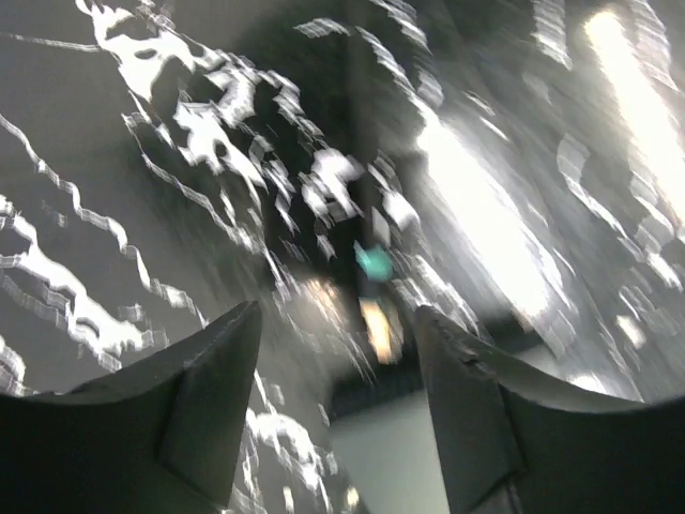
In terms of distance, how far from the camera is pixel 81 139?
0.542ft

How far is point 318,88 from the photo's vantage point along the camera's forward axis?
6.11 inches

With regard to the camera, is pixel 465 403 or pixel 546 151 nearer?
pixel 465 403

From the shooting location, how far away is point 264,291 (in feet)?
0.603

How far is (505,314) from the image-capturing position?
0.183 metres

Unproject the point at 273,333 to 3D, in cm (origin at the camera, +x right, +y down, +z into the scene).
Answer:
(-3.2, 3.3, 19.1)

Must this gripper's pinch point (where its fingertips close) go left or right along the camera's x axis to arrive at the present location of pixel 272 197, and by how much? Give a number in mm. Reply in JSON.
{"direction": "left", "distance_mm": 27}

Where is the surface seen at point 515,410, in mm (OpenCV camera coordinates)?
(29, 25, 69)

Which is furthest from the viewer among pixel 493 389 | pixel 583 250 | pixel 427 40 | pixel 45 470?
pixel 583 250

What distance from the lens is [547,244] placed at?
171 millimetres

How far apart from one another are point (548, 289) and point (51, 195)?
0.703 ft

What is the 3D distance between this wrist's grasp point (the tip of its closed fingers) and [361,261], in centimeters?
3.5

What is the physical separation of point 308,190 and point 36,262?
0.418 feet

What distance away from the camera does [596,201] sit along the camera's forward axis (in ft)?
0.540

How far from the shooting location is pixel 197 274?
18.3cm

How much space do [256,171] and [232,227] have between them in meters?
0.026

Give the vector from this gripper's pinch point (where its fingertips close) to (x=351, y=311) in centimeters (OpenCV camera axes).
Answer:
(0.5, 0.3, 3.6)

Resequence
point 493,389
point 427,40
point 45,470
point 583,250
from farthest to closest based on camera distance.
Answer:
1. point 583,250
2. point 427,40
3. point 493,389
4. point 45,470

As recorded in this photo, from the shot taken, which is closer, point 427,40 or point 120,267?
point 427,40

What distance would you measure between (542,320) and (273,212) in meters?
0.126

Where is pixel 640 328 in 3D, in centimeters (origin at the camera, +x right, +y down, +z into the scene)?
(13.1, 3.0, 18.2)

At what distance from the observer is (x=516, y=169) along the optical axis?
0.162m

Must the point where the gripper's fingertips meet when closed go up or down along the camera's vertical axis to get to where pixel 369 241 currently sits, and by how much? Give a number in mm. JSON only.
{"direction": "up", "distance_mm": 27}

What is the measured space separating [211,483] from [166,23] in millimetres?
152

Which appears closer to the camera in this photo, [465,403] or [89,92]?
[465,403]

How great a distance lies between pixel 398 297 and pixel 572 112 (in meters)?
0.098

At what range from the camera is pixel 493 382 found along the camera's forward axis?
3.18 inches
